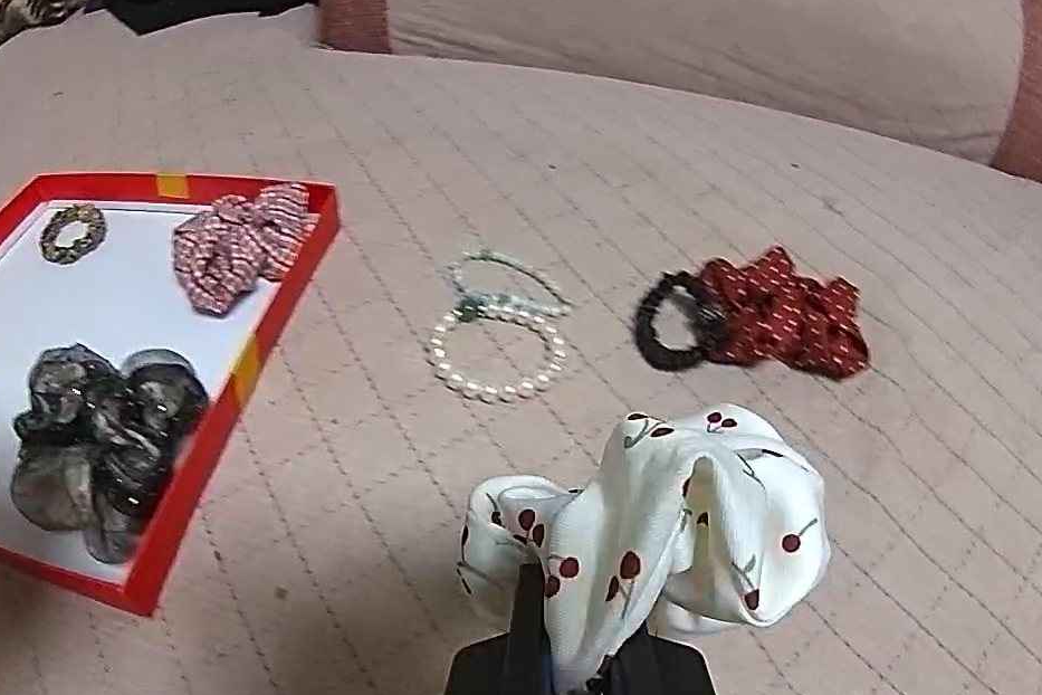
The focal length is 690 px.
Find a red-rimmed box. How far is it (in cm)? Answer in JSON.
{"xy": [178, 513], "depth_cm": 25.0}
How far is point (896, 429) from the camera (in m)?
0.334
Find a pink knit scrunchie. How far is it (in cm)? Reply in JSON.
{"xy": [238, 245], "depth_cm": 32.8}
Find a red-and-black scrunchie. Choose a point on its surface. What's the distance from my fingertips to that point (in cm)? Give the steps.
Where the fingertips would meet: at (571, 597), depth ≈ 12.9 cm
Red-and-black scrunchie: at (755, 312), depth ≈ 35.0 cm
Ahead = object depth − fingertip depth = 35.0 − 12.9 = 22.1 cm
Right of the fingertips ≈ 9.9 cm
Down from the fingertips ≈ -8.7 cm
Straight-line distance = √(ahead² + right² + down²) = √(22.1² + 9.9² + (-8.7)²) = 25.7 cm
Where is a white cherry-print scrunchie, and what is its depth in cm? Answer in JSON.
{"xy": [668, 517], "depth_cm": 9.8}
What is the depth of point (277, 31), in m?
0.597
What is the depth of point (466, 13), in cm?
57.0
